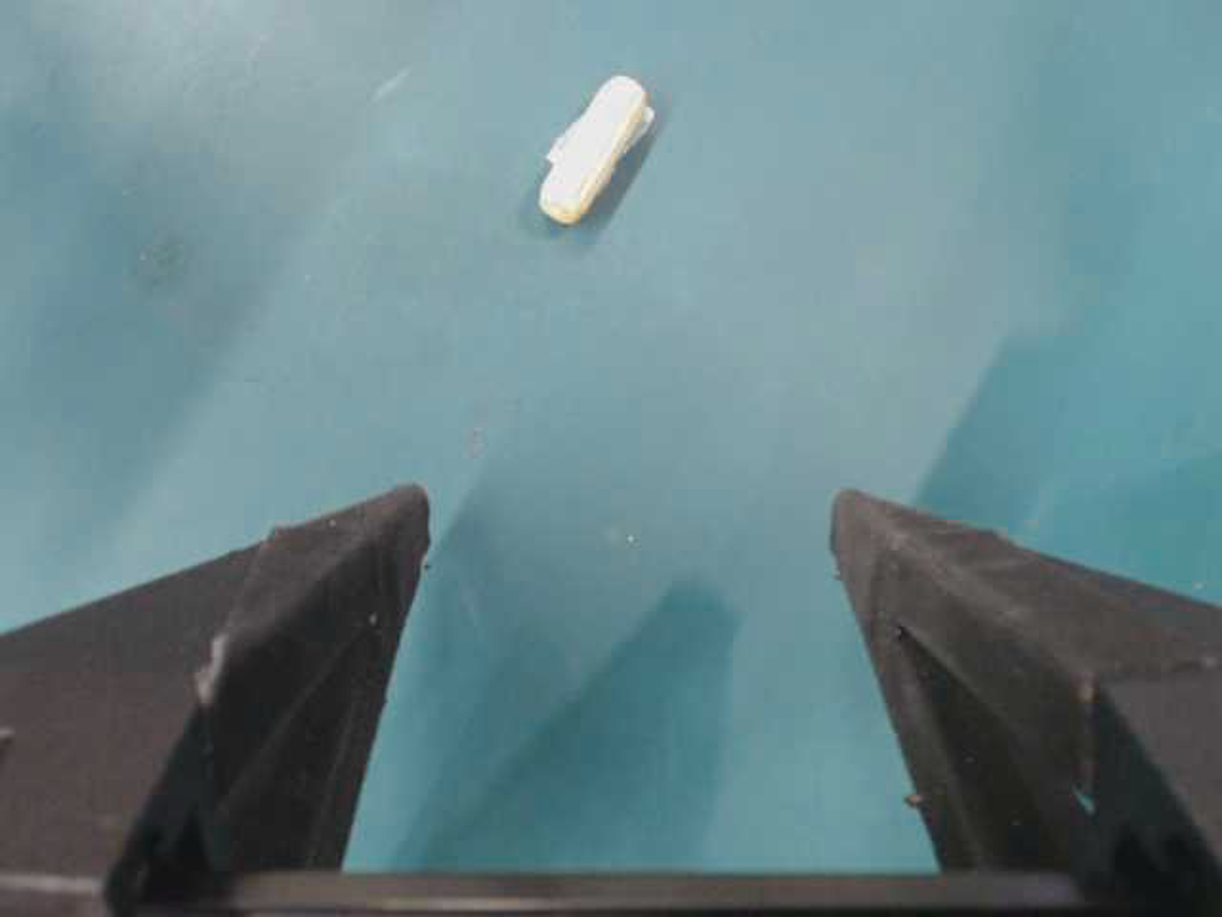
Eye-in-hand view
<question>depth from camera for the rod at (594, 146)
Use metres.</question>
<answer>0.190 m</answer>
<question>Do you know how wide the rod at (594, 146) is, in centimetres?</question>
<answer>1.0 cm</answer>
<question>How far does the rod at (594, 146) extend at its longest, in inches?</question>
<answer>1.0 in</answer>
